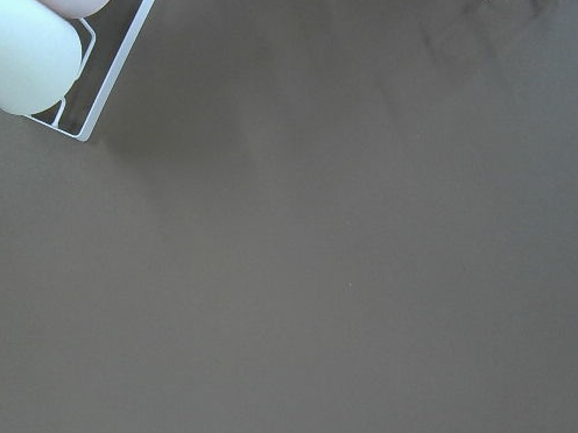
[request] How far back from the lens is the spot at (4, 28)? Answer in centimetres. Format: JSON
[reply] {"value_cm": 30.7}
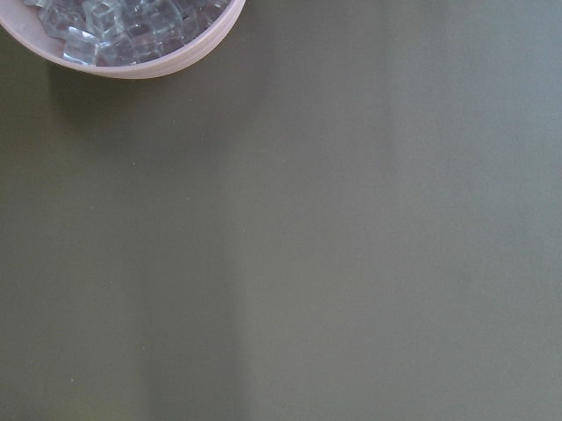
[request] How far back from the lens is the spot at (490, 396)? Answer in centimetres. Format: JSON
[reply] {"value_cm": 35.2}
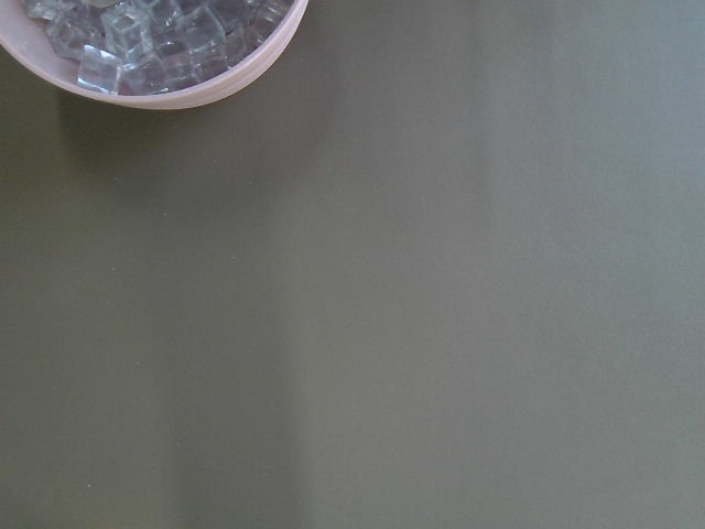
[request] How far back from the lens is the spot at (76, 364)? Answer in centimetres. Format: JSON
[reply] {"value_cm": 36.2}
